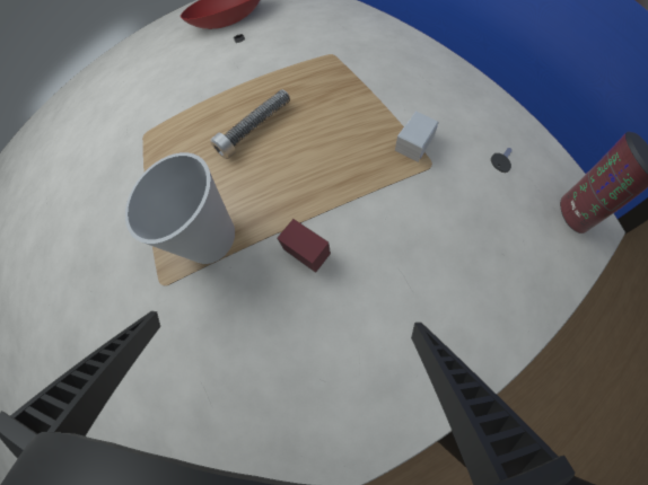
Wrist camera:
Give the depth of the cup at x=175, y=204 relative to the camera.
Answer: 9.7 inches
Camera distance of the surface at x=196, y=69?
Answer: 15.9 inches
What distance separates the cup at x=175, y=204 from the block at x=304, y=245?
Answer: 5.2 inches
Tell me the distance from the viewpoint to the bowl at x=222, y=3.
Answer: 19.2 inches
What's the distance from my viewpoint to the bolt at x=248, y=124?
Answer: 11.8 inches
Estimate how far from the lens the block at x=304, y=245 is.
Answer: 9.1 inches
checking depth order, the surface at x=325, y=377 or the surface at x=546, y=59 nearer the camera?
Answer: the surface at x=325, y=377
